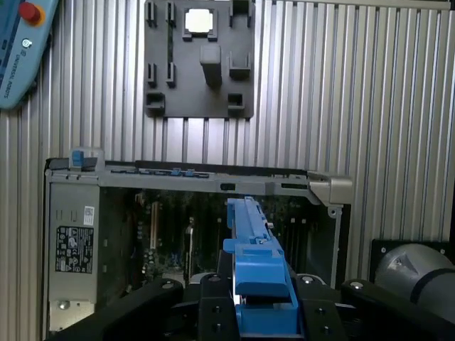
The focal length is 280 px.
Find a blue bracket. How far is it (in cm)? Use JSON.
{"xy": [263, 275], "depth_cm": 10.9}
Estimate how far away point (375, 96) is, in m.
0.547
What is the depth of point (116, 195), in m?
0.435
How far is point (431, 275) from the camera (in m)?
0.469
